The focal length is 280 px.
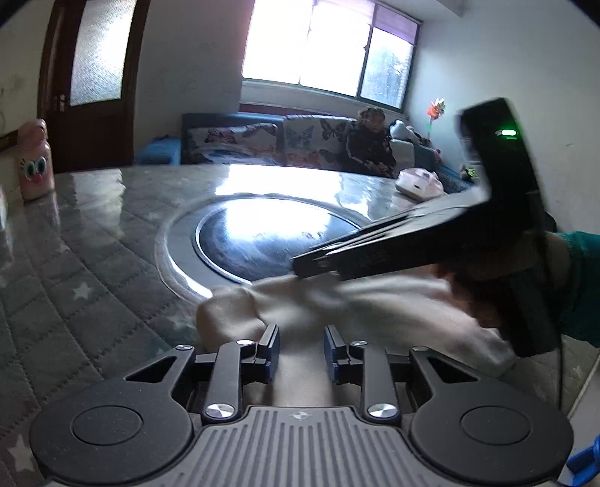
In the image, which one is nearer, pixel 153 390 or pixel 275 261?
pixel 153 390

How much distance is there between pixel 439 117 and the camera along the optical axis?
226.0 centimetres

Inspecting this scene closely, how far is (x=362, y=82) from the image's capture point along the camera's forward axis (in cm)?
260.1

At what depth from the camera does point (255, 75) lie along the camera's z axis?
224.7 cm

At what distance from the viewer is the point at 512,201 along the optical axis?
0.385ft

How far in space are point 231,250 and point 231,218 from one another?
82 mm

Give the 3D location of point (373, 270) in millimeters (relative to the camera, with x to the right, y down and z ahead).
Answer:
(43, 4, 164)

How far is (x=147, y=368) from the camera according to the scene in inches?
2.97

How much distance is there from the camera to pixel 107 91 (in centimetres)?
150.9

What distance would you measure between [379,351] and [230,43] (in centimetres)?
219.4

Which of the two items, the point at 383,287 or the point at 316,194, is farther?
the point at 316,194

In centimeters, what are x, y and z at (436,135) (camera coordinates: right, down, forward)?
(143.8, -136.9, 251.9)

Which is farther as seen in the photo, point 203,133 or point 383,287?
point 203,133

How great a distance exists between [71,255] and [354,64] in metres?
3.229

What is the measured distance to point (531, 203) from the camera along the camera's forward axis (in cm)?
11.1

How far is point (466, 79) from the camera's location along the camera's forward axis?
1979mm

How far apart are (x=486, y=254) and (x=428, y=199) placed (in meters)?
0.534

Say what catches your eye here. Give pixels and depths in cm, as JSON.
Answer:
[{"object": "bench", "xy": [94, 262], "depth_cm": 23.2}, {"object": "round dark inset plate", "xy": [270, 240], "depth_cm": 33.3}]
